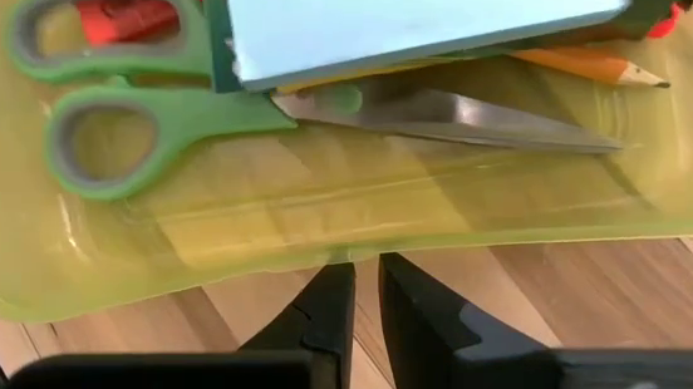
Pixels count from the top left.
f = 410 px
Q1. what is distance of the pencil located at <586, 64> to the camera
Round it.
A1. The camera is 11cm from the pencil located at <586, 64>.

